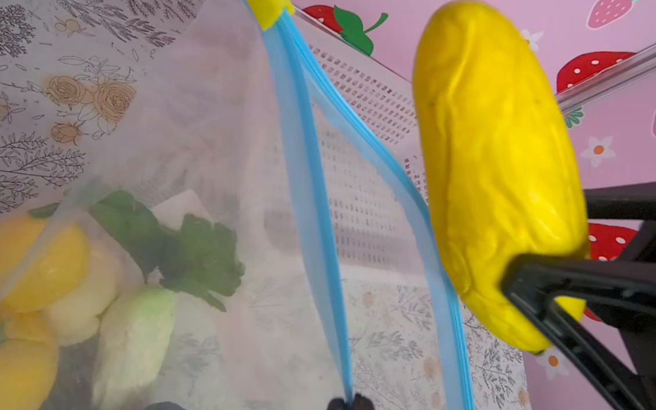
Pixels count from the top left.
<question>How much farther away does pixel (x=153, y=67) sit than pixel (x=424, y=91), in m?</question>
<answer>0.300 m.</answer>
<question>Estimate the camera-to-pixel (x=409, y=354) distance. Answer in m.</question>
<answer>0.551 m.</answer>
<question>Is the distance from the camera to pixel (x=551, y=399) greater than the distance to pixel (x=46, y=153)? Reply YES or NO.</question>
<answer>YES.</answer>
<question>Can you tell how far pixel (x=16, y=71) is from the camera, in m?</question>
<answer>0.351 m.</answer>
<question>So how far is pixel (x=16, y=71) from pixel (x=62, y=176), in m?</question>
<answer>0.093 m.</answer>
